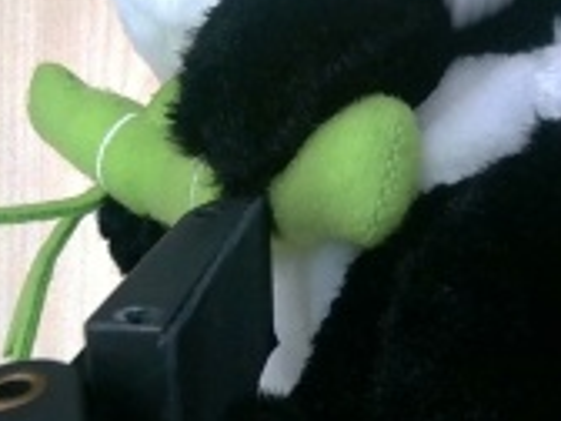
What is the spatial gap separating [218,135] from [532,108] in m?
0.034

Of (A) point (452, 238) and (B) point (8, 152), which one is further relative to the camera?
(B) point (8, 152)

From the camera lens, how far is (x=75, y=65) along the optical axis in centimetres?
24.3

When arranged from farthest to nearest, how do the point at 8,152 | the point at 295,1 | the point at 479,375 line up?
the point at 8,152
the point at 295,1
the point at 479,375

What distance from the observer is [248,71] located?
0.077 metres

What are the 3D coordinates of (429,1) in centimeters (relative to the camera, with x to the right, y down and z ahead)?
(2.0, -2.8, 9.3)

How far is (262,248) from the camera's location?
0.284 ft

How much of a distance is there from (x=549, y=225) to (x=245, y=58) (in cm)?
3.6

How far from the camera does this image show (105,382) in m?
0.067

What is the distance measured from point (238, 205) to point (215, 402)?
0.92 inches

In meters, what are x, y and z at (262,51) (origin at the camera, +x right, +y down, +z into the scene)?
(-0.002, -0.017, 0.079)

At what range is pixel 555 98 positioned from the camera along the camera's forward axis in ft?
0.250

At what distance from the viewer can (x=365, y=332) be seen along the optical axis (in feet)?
0.242

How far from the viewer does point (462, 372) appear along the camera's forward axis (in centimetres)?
6.6

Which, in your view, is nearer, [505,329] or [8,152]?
[505,329]

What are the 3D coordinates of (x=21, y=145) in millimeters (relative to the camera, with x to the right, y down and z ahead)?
(-76, -20, 236)

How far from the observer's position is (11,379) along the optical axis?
2.70 inches

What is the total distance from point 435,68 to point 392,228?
0.023m

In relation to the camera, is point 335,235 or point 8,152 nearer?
point 335,235

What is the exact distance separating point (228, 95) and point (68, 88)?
0.083m

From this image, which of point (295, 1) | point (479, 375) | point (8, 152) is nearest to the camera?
point (479, 375)

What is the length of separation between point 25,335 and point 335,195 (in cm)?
16.1

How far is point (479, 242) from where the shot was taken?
7.0cm
